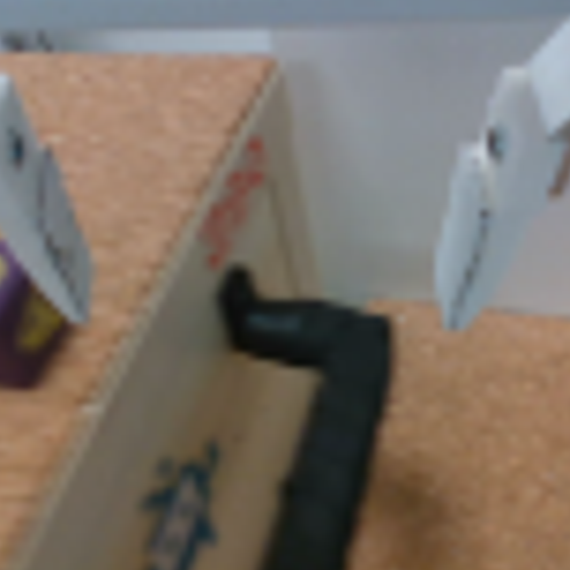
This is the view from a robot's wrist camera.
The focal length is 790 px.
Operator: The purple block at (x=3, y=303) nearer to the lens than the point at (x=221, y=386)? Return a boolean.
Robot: true
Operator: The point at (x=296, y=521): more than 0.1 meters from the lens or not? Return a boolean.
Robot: true
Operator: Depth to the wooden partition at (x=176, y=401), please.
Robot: roughly 0.317 meters
